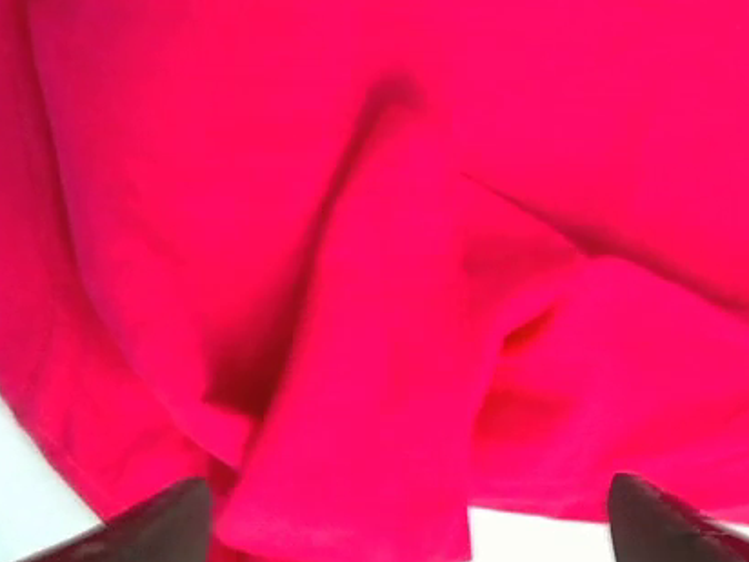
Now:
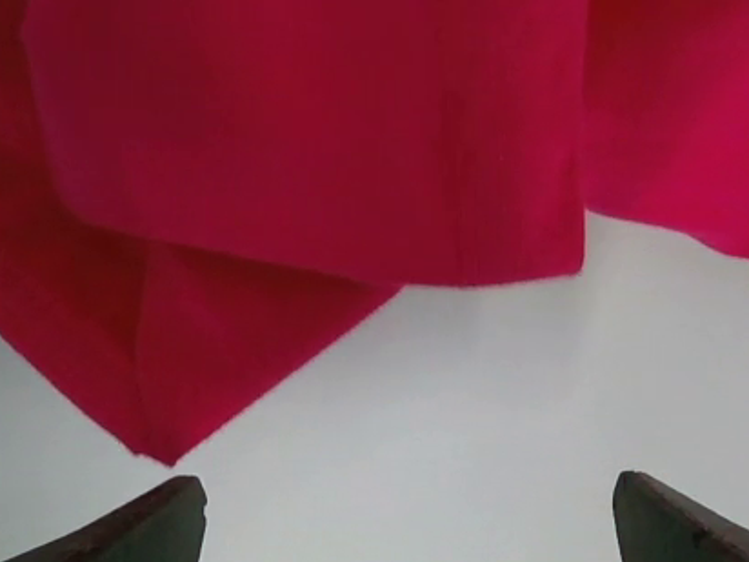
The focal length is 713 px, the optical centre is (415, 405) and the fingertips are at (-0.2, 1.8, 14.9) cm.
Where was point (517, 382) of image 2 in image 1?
out of view
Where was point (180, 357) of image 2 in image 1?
out of view
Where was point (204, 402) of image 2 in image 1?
out of view
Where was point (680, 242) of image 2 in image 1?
[532, 517]
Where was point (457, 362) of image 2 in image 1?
out of view
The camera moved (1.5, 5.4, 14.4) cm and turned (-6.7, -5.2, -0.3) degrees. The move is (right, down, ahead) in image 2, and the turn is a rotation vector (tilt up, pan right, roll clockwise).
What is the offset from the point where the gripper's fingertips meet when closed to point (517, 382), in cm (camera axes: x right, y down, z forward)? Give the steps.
In image 1: out of view, so can't triangulate
Depth ≈ 20.0 cm
Right of the camera = (x - centre x) · depth / focal length = (517 - 415) · 20.0 / 713 = 2.9 cm
Down from the camera = (y - centre y) · depth / focal length = (382 - 405) · 20.0 / 713 = -0.6 cm
Offset = (right, down, depth) - fingertips = (2.9, -0.6, 20.0) - (-0.2, 1.8, 14.9) = (3.1, -2.4, 5.1) cm
Would the fingertips close on that exact spot? no
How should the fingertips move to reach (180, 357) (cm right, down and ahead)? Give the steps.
In image 1: out of view, so can't triangulate
Depth ≈ 14.2 cm
Right of the camera = (x - centre x) · depth / focal length = (180 - 415) · 14.2 / 713 = -4.7 cm
Down from the camera = (y - centre y) · depth / focal length = (357 - 405) · 14.2 / 713 = -1.0 cm
Offset = (right, down, depth) - fingertips = (-4.7, -1.0, 14.2) - (-0.2, 1.8, 14.9) = (-4.5, -2.8, -0.7) cm
Would the fingertips close on that exact spot? no
